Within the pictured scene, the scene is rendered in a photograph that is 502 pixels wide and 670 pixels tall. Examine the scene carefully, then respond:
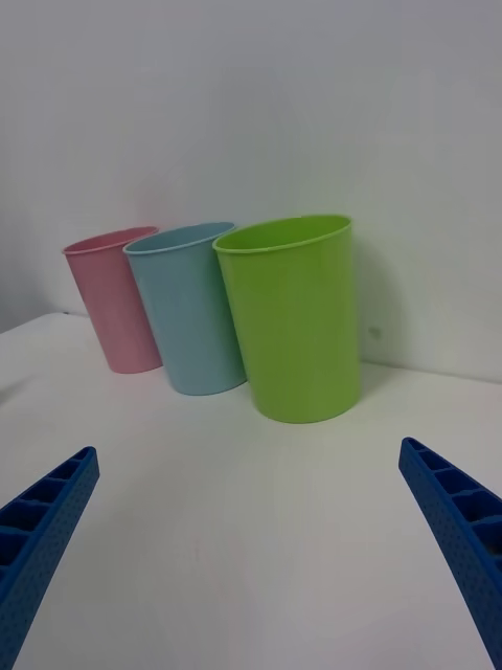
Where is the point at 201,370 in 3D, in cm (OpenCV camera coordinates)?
(-6.6, 4.6, 59.8)

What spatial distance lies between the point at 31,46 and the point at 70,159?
19.3 cm

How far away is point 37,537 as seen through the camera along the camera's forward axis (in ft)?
0.342

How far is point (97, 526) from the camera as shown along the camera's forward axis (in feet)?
1.378

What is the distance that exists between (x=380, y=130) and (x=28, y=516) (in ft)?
1.638

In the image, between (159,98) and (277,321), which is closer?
(277,321)

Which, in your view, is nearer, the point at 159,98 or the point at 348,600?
the point at 348,600

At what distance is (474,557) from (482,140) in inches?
17.55

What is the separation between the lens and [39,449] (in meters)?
0.563

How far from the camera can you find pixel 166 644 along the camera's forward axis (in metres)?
0.307

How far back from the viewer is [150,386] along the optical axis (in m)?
0.668

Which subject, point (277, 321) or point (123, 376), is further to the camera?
point (123, 376)

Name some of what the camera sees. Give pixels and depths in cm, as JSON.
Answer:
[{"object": "pink bin", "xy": [110, 304], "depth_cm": 66.0}, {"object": "green bin", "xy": [298, 319], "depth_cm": 44.7}, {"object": "blue bin", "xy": [187, 308], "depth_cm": 54.7}]

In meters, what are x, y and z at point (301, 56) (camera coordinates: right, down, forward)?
(0.065, -0.332, 0.478)

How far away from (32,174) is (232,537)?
0.915 meters

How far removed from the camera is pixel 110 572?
0.369 meters

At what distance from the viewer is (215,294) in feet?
1.792

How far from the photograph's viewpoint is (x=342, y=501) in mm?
391
